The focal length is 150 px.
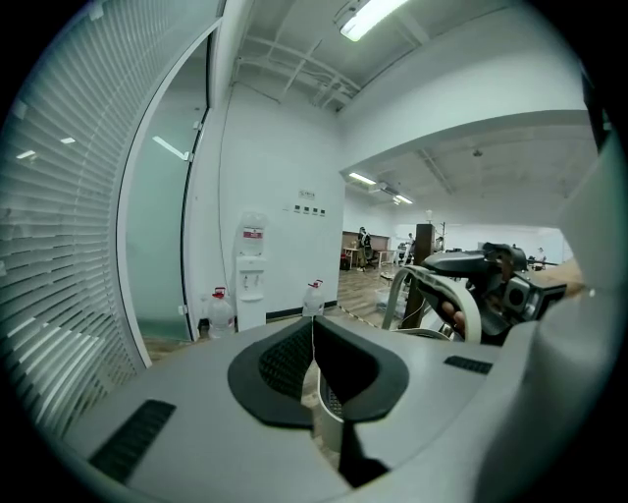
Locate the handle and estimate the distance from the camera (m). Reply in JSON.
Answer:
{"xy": [444, 287], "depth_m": 0.121}

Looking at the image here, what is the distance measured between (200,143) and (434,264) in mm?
1739

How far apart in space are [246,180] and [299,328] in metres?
1.769

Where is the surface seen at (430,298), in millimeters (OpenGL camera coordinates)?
(139, -58, -144)

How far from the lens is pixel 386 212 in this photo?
17.218 feet

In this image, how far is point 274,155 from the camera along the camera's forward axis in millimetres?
1599

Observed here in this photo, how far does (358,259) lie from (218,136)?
15.671 feet

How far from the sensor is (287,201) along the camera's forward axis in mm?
1760

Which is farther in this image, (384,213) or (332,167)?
(384,213)

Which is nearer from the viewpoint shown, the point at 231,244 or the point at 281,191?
the point at 231,244

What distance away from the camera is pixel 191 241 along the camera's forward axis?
1258mm

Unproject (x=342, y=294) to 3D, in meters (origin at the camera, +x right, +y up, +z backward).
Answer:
(0.590, -0.895, -2.845)

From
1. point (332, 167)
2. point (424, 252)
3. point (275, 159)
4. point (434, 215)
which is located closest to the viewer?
point (424, 252)

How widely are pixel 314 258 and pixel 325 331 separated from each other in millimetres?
1945

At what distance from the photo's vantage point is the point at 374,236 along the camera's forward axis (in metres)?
5.118

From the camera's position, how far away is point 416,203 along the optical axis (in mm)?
5657

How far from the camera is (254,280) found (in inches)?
55.60

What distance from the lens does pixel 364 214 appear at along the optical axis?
4.740 m
